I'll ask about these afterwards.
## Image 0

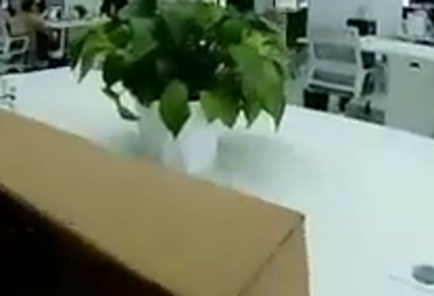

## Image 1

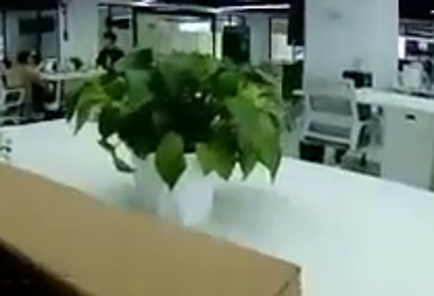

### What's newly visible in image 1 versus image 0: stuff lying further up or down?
up

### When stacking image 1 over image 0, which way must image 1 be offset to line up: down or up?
up

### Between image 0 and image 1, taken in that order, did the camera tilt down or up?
up

